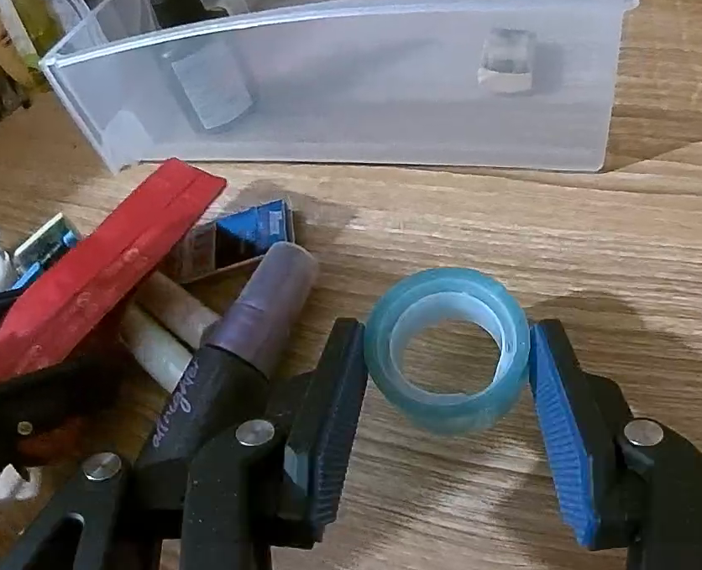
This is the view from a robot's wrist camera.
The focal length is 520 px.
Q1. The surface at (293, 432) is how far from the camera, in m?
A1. 0.086

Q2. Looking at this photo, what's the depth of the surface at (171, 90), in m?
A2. 0.203

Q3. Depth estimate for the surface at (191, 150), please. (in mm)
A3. 241

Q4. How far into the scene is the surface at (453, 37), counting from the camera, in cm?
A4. 14.2

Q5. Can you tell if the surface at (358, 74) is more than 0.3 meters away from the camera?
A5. No.

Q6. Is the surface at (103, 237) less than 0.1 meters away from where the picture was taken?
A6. No.

